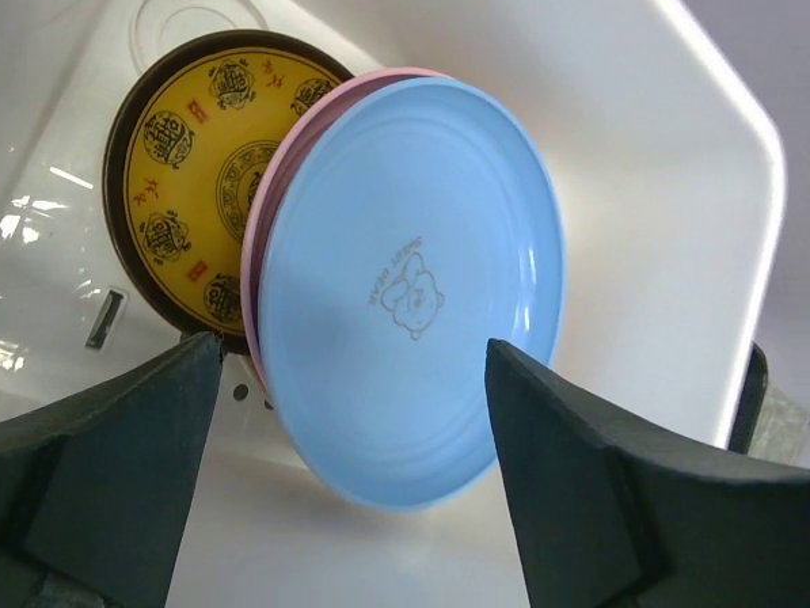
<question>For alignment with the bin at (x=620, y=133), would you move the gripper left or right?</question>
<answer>Right.</answer>
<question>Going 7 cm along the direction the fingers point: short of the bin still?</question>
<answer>Yes</answer>
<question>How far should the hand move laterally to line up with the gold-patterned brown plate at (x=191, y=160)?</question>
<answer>Best guess: 7.9 cm left.</answer>
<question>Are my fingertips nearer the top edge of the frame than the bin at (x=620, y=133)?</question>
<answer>No.</answer>
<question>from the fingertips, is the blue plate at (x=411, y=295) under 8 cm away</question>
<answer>No</answer>
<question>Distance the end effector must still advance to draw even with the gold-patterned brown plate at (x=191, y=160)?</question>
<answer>Still 11.7 cm.</answer>
